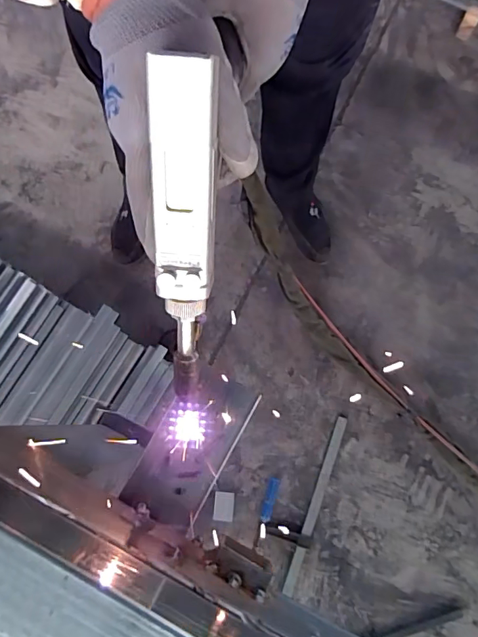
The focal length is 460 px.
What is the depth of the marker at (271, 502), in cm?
101.4
